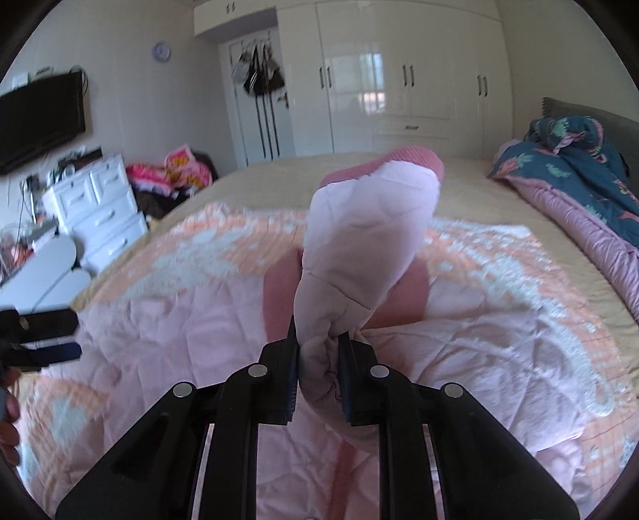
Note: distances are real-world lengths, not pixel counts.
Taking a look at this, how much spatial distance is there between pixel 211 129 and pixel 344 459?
3105 millimetres

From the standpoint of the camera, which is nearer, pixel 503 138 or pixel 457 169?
pixel 457 169

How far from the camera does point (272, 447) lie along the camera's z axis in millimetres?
167

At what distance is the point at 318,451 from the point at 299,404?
5.1 centimetres

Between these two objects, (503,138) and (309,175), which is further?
(503,138)

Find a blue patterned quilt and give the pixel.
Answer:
(579, 160)

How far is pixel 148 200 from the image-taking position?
124.6 cm

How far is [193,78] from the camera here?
1.853 metres

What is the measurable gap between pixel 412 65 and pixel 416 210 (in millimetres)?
2529

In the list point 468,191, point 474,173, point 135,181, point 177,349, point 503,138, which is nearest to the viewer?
point 177,349

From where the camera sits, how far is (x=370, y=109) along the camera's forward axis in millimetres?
1976

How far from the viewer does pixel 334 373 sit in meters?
0.090

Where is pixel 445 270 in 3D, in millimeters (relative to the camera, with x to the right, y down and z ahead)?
(218, 13, 380)

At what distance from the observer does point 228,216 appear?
0.597 meters

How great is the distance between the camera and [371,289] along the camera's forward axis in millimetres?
94

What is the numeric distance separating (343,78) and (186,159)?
1.626m

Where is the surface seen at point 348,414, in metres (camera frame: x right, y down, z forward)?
(0.009, 0.045, 0.063)

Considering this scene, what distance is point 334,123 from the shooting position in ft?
6.951
